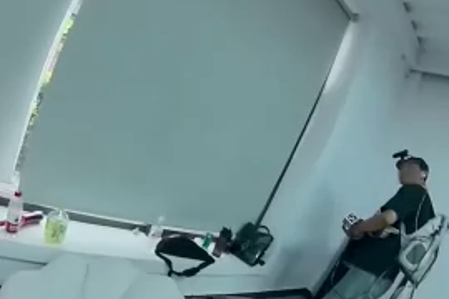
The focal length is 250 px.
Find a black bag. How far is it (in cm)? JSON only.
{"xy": [183, 248], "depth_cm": 158.4}
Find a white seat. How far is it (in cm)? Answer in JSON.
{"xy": [75, 289], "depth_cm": 98.9}
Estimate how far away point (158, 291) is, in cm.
100.0
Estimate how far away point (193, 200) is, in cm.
164.9
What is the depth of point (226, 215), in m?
1.873
